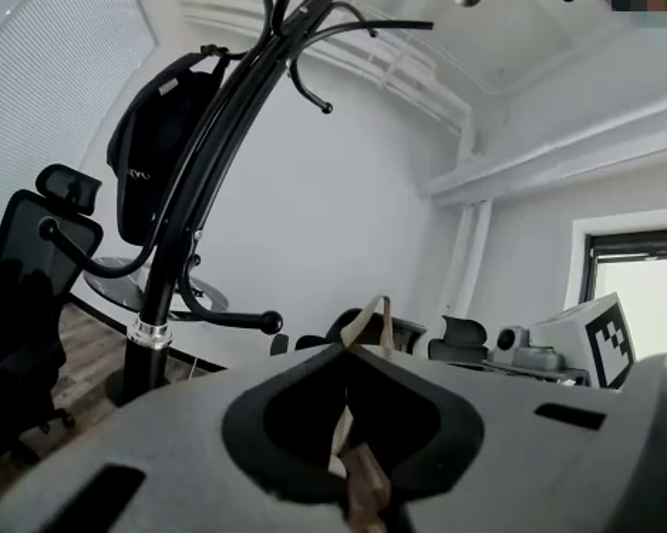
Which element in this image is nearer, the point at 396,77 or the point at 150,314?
the point at 150,314

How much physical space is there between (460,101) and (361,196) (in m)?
1.222

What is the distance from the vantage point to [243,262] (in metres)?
1.551

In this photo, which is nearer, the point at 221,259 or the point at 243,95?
the point at 243,95

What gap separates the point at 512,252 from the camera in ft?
4.117

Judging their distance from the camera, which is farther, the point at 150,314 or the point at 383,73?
the point at 383,73

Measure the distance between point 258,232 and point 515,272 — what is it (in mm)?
1877

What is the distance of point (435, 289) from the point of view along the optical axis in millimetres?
1852

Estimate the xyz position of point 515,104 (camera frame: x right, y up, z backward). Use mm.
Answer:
(1591, 1371, -1185)

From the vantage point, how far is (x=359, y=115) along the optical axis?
5.406 feet

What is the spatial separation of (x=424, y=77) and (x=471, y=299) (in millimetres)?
1823

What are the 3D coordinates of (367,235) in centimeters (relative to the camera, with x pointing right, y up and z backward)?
(27.8, 25.3, -171.7)

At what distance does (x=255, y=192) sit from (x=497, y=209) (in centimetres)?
194.0

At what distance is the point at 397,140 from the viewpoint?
1718 mm

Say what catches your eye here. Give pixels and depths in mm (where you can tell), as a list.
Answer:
- black bag [155, 149]: 236 mm
- tan strap [387, 327]

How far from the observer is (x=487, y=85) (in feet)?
4.221

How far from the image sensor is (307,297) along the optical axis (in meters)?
1.649

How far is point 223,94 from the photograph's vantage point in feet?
0.600
